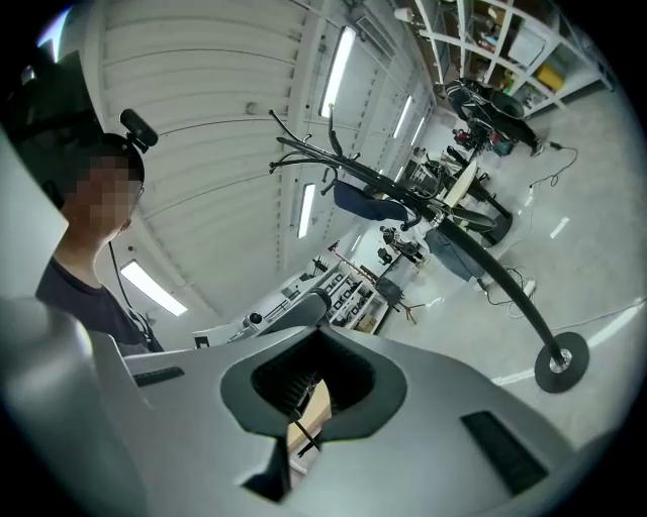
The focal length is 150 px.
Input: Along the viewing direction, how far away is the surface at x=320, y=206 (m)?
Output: 3.64 m
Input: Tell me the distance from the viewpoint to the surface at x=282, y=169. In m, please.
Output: 2.11 m
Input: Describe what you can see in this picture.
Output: A tilted fisheye view shows a workshop-like room with a white ceiling and bright strip lights, a black stand with branching hooks, cluttered shelves, and a person with a blurred face at the left.
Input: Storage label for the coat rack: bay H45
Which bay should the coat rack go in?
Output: The coat rack should go in bay H45.
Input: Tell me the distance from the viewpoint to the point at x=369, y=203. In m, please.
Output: 0.44 m
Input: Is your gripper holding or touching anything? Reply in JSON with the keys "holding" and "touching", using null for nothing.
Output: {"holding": null, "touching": null}
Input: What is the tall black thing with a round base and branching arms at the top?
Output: A coat rack
